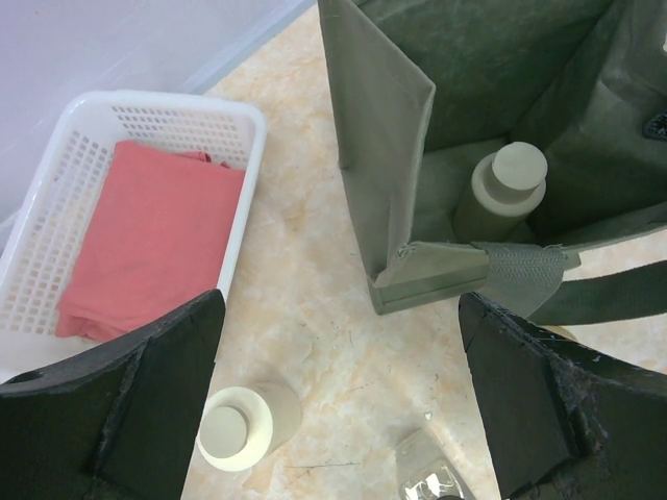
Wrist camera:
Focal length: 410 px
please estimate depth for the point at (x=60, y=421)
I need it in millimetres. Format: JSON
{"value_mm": 64}
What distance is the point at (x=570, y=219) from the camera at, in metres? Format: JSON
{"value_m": 0.403}
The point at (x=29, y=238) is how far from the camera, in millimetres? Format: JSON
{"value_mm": 460}
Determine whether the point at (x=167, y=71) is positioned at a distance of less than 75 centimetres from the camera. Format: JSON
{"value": true}
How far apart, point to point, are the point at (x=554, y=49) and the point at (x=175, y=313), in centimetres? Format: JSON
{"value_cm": 41.9}
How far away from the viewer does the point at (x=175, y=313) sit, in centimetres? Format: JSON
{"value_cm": 11.9}
